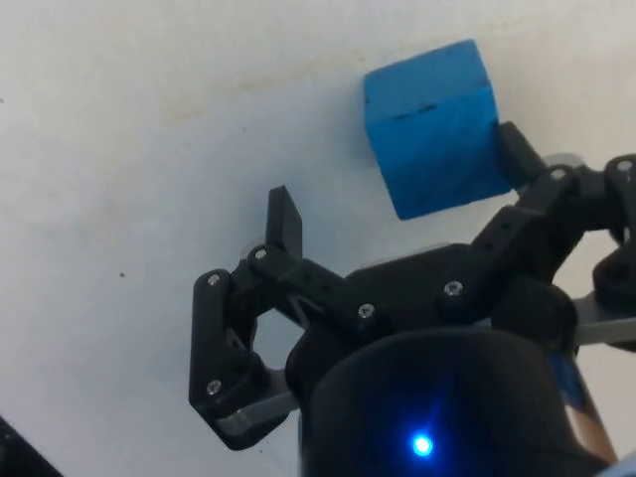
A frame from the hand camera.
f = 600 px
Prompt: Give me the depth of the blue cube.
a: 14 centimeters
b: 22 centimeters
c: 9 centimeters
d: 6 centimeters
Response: b

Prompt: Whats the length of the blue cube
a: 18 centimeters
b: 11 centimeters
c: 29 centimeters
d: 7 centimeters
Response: d

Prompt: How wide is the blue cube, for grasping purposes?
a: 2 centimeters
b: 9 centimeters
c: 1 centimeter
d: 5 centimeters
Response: d

